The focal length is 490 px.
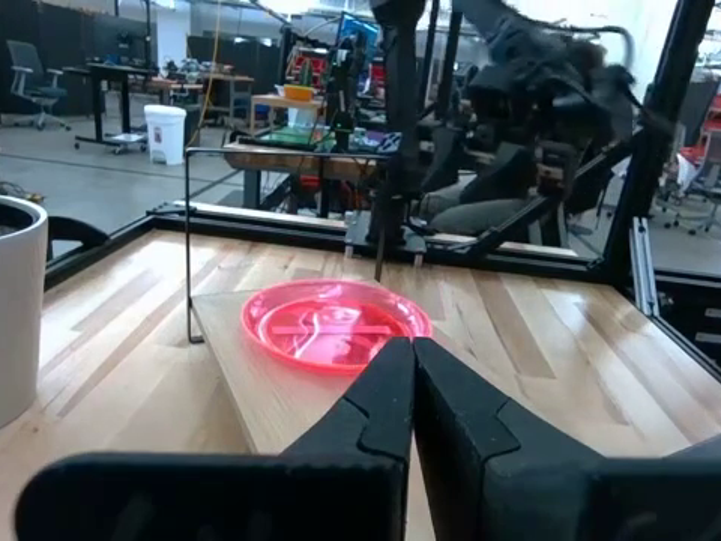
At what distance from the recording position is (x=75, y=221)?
0.62 m

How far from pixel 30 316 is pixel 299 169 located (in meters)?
1.61

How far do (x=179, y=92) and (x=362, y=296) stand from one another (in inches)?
203.17

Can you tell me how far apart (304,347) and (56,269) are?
0.35 metres

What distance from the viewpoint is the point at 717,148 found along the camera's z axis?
14.577 ft

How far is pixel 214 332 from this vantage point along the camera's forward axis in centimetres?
41.1

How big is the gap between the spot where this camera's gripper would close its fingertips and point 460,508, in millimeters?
43

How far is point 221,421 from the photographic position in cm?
37.0

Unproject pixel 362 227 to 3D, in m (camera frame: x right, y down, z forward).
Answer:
(0.004, -0.071, 0.815)

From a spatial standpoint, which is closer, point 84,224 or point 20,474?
point 20,474

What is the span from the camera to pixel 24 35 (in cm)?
491.4

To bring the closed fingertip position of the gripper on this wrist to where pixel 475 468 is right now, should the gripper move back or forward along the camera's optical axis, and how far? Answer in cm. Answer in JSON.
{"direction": "back", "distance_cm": 4.8}

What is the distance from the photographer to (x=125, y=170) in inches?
176.44

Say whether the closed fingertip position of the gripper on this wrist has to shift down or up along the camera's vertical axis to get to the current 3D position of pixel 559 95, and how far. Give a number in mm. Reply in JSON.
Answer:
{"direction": "up", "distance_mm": 198}

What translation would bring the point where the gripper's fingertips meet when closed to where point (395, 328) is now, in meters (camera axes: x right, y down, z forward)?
(0.019, 0.032, 0.326)

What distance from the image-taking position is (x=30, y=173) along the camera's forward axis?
12.926 ft

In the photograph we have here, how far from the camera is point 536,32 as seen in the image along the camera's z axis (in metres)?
0.53

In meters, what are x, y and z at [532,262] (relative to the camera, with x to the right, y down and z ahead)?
(0.291, -0.014, 0.815)

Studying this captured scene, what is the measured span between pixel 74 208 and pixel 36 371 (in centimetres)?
329.4

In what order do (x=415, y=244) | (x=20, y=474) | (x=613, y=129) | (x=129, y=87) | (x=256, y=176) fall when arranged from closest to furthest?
(x=20, y=474) < (x=613, y=129) < (x=415, y=244) < (x=256, y=176) < (x=129, y=87)

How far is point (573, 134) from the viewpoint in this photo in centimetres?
49.3

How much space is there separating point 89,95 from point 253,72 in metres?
2.02

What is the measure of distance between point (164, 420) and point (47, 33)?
599.8 cm

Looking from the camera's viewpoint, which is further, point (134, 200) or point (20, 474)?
point (134, 200)

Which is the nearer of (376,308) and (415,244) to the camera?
(376,308)

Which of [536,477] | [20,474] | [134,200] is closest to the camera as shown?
[536,477]

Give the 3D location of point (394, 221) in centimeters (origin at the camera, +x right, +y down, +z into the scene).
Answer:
(5.2, -7.5, 74.8)
